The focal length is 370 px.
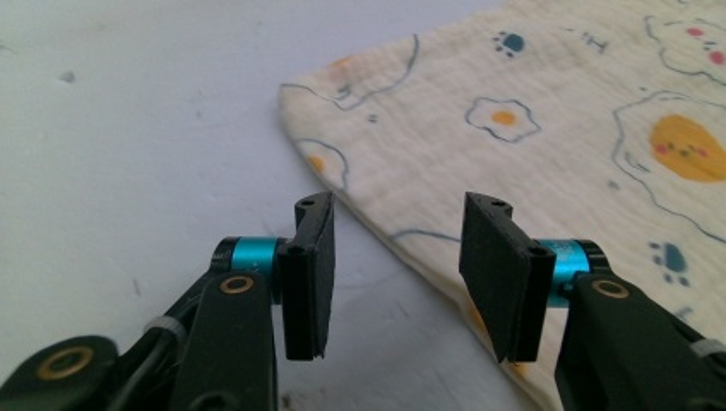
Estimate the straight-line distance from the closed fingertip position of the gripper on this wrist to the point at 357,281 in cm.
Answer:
2.2

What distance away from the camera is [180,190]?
0.430 feet

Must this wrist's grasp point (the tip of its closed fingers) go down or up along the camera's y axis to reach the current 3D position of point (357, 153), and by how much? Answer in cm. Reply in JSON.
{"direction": "up", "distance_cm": 2.8}

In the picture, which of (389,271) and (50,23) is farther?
(50,23)

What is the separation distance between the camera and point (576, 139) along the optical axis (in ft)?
0.52

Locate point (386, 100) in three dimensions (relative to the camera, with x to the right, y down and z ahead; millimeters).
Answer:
(10, -46, 161)

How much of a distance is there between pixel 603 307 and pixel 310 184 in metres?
0.10

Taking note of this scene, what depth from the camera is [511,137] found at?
156 mm

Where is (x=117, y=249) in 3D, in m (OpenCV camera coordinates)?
(-0.079, 0.014, 0.119)

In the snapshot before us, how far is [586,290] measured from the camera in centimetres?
6.7

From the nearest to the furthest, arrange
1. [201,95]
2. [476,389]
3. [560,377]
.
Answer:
[560,377], [476,389], [201,95]

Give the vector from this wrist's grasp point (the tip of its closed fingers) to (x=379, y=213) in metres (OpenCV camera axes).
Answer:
(-0.004, -0.005, 0.020)

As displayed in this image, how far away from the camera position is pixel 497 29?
0.631 feet

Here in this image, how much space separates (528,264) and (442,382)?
56mm

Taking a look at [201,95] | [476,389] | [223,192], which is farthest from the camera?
[201,95]

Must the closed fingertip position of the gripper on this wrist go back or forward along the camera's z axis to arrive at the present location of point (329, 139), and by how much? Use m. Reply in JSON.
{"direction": "forward", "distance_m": 0.034}

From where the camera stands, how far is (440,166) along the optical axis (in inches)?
5.73

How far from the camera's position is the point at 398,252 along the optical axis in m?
0.13

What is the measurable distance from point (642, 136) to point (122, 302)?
212 millimetres

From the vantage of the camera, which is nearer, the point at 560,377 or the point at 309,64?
the point at 560,377

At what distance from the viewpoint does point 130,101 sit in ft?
0.49

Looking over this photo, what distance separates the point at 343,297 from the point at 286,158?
0.189 feet

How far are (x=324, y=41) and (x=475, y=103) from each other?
3.02 inches

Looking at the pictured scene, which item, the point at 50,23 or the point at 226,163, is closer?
the point at 226,163

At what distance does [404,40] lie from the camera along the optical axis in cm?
18.2

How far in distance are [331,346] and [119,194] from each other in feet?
0.30

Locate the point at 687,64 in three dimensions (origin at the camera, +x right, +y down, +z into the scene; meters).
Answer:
(0.168, -0.074, 0.192)
